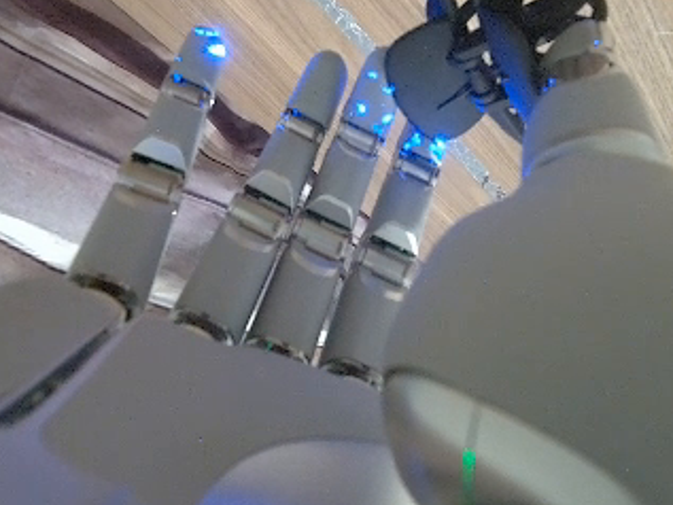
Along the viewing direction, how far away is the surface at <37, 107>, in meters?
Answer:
Approximately 0.383 meters.
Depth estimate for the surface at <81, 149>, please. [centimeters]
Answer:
The camera is 41.1 centimeters from the surface at <81, 149>.
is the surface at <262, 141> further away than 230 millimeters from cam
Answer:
Yes.
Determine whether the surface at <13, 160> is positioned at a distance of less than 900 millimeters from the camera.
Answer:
Yes.
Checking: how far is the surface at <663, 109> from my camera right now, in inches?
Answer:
Roughly 9.2 inches from the viewpoint.
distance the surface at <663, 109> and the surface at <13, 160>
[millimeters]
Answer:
452 millimeters or so.
